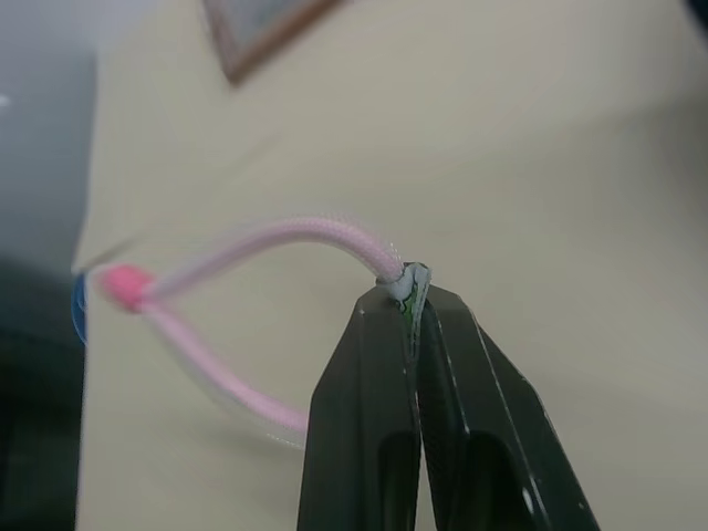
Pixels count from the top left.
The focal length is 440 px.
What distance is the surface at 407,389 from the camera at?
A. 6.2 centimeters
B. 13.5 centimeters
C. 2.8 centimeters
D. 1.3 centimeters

A

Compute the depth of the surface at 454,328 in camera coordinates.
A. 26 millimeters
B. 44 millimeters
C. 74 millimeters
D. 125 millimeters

C

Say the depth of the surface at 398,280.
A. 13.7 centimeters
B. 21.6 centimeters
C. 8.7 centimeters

C

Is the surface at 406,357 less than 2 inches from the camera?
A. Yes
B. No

B

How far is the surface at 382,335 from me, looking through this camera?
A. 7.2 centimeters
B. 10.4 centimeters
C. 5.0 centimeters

A

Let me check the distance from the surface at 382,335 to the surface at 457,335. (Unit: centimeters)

1.2 centimeters

